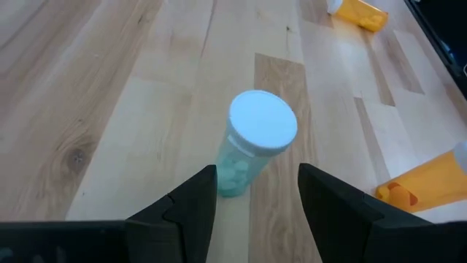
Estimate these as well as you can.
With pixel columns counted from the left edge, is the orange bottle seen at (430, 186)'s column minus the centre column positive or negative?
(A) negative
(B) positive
(B) positive
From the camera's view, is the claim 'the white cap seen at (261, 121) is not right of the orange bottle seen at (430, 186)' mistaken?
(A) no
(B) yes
(A) no
